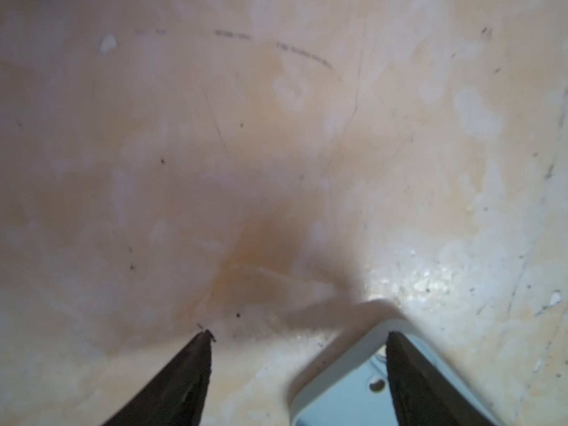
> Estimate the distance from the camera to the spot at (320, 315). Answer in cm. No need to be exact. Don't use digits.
eleven centimetres
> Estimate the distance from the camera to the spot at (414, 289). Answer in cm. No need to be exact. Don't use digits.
eleven centimetres
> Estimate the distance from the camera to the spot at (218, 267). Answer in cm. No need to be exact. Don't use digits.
eleven centimetres
